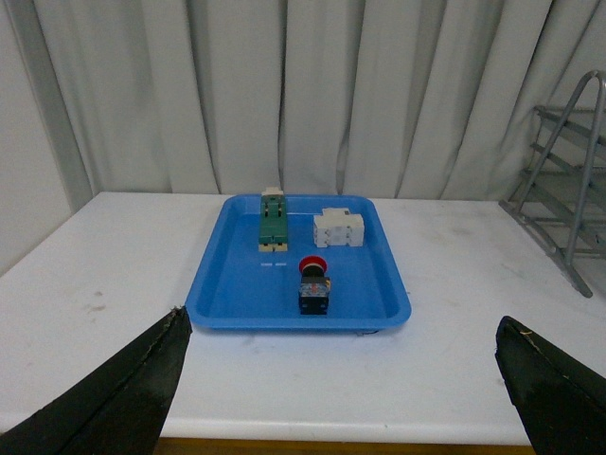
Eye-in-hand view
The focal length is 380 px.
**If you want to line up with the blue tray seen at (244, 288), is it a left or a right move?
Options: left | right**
left

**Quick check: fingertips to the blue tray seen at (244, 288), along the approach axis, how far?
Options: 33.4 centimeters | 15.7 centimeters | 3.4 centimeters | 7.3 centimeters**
33.4 centimeters

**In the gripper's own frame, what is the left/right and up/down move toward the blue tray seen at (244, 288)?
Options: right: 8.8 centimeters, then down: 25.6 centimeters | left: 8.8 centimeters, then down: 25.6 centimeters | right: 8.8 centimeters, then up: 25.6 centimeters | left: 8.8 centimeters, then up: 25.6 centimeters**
left: 8.8 centimeters, then down: 25.6 centimeters

